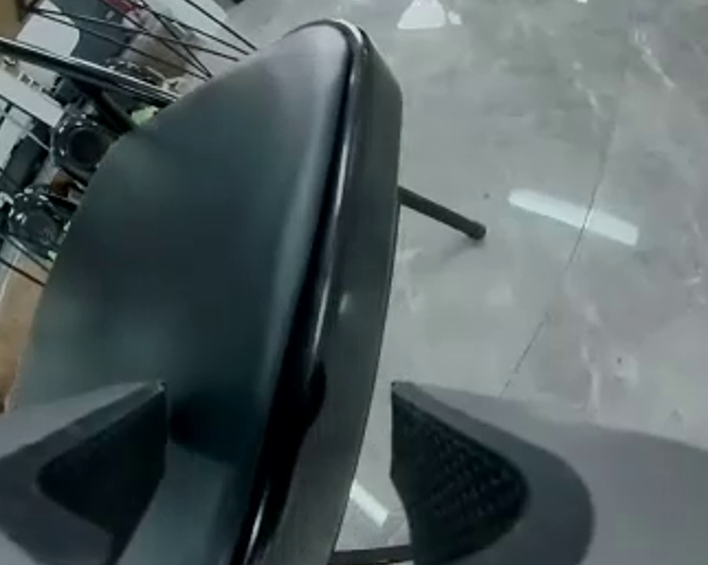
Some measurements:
- From this vantage point, how far off is pixel 438,80 in inches? Leave out the unit.
= 24.2
- For this image, determine the depth of the seat at 220,264. Measure in inches. Leave out the unit.
= 4.1
- Estimate how far from the lens pixel 504,209 is. Measure in inches. Leave out the unit.
= 19.5
- Pixel 449,9 is how far from the camera in inches? Leave out the unit.
= 25.7
- Depth reading at pixel 421,251 in inches? Leave out the unit.
= 21.1
